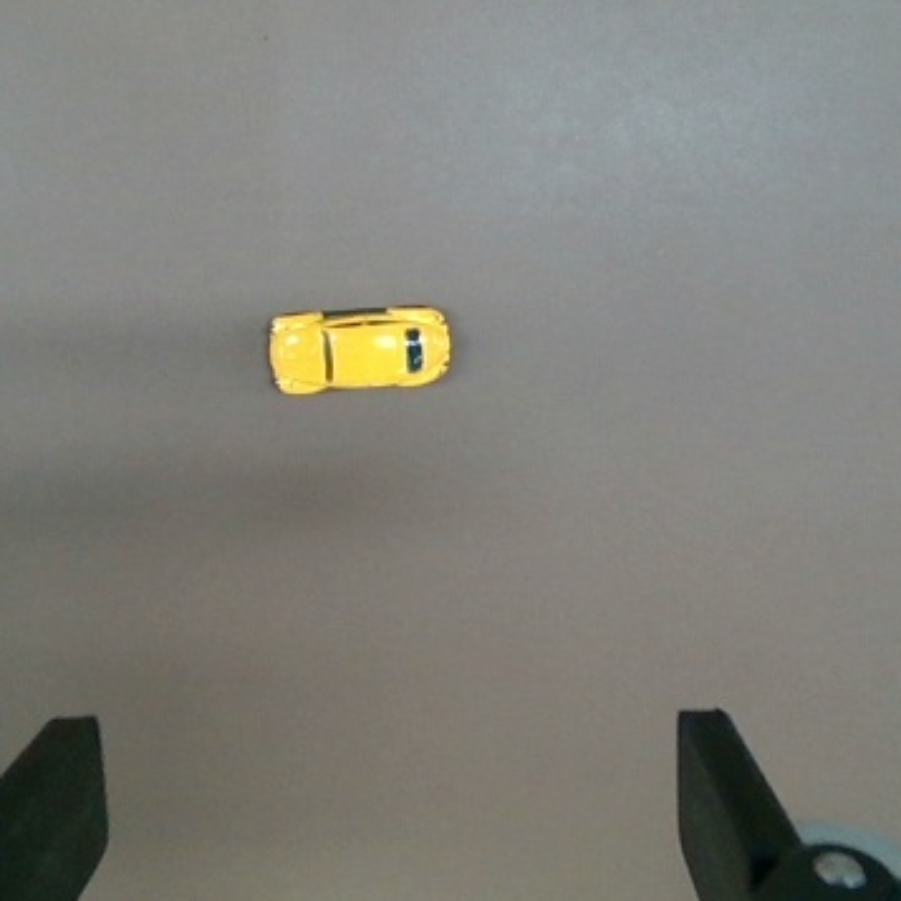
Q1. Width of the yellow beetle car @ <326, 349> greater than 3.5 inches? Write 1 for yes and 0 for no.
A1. 0

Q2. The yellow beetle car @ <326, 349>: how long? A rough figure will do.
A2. ~4 inches

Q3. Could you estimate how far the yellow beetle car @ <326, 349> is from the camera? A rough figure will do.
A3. ~22 inches

